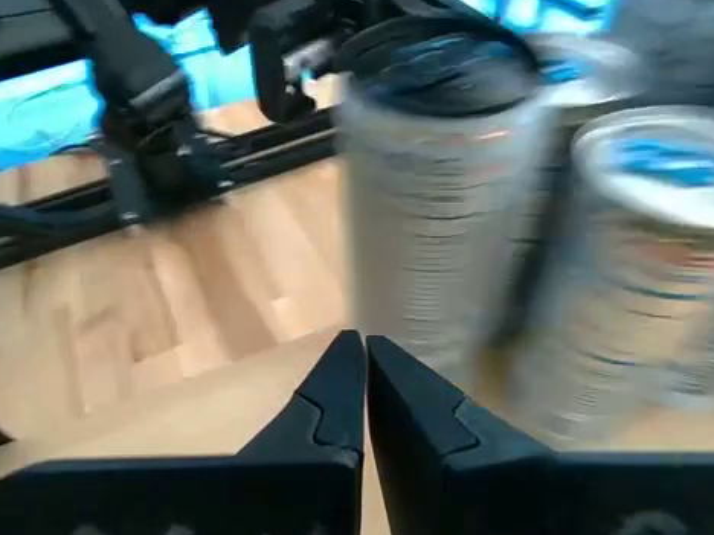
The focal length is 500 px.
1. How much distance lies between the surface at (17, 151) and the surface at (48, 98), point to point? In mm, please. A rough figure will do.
451 millimetres
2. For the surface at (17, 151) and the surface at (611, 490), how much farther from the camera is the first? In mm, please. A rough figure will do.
2057 millimetres
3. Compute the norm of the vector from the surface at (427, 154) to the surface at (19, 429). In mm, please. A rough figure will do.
419 millimetres
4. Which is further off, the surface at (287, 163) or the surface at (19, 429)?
the surface at (287, 163)
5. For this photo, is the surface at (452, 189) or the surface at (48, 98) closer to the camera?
the surface at (452, 189)
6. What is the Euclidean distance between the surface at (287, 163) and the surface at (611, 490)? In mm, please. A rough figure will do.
576 millimetres
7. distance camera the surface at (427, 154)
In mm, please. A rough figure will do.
122 millimetres
